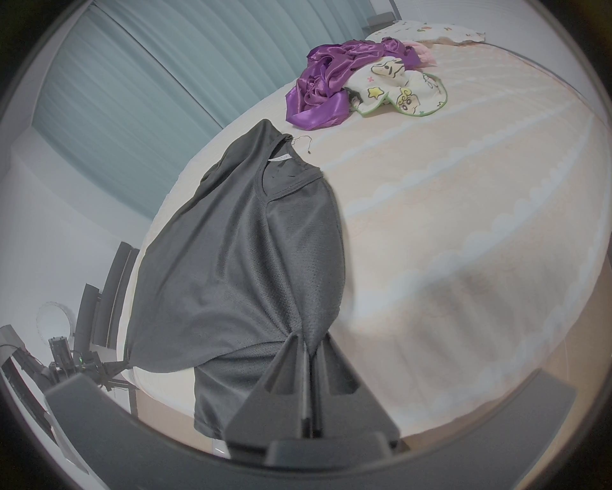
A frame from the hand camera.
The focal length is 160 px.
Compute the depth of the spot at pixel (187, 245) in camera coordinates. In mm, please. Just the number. 227
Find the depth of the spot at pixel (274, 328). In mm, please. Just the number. 104
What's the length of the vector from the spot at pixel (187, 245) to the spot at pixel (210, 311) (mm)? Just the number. 142
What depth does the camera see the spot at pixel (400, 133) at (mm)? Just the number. 152
